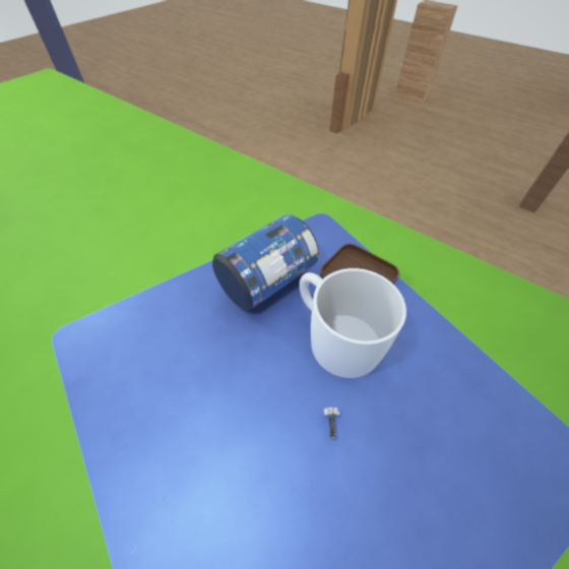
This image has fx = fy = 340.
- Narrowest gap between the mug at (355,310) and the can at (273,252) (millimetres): 19 millimeters
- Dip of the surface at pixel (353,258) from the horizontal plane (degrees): 0°
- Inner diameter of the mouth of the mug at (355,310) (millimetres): 80 millimeters
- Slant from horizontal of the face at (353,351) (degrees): 89°
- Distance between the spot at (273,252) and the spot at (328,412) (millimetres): 172 millimeters
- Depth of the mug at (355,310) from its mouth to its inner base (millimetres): 77 millimeters
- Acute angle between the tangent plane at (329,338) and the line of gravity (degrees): 0°
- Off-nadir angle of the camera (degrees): 39°
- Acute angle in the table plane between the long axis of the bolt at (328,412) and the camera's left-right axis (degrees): 90°
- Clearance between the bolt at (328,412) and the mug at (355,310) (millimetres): 36 millimeters
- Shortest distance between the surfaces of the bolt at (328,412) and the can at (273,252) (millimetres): 130 millimeters
